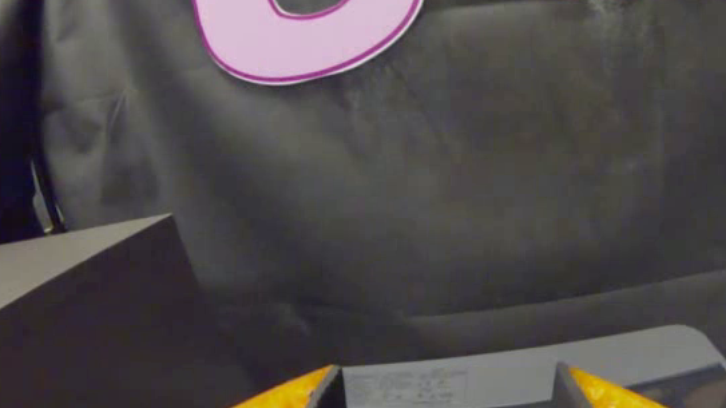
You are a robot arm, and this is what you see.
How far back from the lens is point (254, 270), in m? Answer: Estimated at 0.555 meters.
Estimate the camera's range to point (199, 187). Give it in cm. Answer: 53.3 centimeters from the camera.
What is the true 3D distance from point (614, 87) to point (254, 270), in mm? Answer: I'd say 484 millimeters.
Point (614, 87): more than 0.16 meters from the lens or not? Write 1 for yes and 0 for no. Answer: 1
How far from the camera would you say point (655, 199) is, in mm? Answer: I'd estimate 378 millimeters.
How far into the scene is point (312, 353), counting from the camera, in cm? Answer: About 57.9 centimeters.
